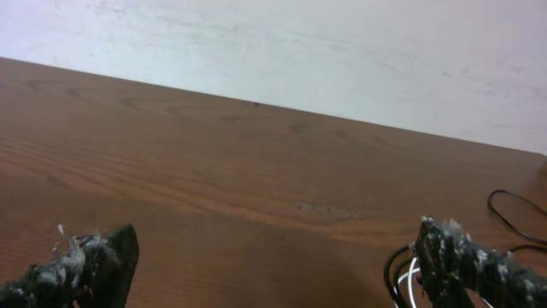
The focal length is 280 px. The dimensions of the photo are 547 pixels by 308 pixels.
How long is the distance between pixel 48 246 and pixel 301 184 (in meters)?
0.289

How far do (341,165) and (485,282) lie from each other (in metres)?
0.387

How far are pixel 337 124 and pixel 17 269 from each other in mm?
516

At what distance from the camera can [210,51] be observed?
567mm

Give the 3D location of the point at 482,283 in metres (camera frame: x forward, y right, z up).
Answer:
(0.067, 0.051, -0.032)

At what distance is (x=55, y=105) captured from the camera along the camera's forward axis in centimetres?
47.7

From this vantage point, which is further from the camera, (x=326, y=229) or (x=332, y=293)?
(x=326, y=229)

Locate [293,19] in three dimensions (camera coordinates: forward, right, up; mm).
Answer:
(521, 43, 252)

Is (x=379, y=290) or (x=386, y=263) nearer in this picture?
(x=379, y=290)

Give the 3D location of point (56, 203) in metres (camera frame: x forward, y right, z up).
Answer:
(0.302, -0.236, -0.055)

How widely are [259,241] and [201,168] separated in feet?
0.471

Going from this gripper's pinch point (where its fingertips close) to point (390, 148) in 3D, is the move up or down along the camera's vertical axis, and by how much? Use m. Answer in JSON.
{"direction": "up", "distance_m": 0.043}

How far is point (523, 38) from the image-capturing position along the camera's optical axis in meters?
0.498

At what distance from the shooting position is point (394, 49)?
52.9cm

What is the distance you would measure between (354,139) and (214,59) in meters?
0.325

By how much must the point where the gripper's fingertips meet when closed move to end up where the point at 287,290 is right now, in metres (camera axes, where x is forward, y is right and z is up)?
(0.162, 0.016, -0.093)

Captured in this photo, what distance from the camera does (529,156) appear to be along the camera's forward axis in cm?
57.7

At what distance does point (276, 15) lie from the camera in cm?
52.1

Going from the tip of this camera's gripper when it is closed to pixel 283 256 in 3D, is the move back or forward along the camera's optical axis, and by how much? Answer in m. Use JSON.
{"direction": "forward", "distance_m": 0.193}

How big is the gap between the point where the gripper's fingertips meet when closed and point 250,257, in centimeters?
20.0

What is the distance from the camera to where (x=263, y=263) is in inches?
10.88

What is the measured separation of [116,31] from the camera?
565 millimetres

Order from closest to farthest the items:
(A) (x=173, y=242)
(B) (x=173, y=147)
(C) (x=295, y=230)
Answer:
(A) (x=173, y=242) → (C) (x=295, y=230) → (B) (x=173, y=147)

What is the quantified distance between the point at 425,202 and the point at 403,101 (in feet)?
0.854

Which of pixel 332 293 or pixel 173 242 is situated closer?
pixel 332 293

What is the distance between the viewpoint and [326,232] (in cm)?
32.3

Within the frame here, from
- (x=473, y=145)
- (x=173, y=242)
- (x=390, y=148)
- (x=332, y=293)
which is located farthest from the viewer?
(x=473, y=145)
